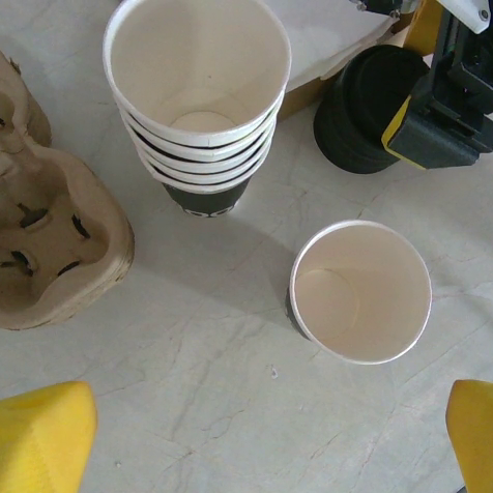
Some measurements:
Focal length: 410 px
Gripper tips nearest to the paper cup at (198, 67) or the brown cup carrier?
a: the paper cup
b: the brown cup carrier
a
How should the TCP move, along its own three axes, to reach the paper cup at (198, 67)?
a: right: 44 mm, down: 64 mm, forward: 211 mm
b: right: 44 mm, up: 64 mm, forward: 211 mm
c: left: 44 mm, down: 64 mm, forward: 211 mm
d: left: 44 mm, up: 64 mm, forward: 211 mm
d
